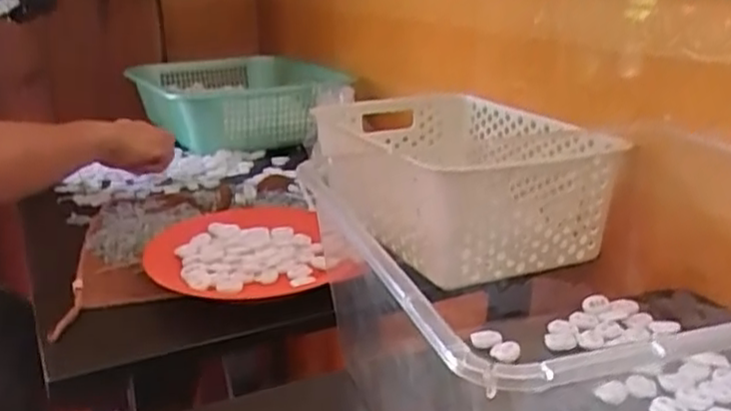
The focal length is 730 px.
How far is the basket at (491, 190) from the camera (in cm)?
77.0
